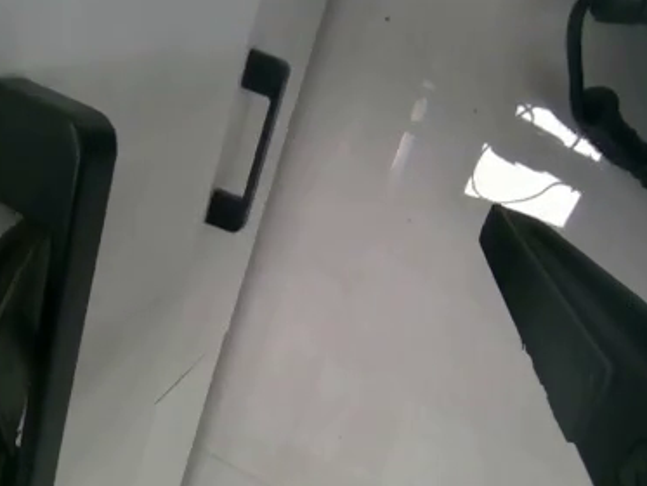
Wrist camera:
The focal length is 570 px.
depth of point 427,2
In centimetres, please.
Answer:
43 centimetres
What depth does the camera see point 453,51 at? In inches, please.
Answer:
17 inches
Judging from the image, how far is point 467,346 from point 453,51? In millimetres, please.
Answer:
231 millimetres
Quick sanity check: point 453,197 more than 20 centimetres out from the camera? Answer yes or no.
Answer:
Yes
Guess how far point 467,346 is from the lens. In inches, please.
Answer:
19 inches
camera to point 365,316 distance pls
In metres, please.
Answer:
0.50 metres
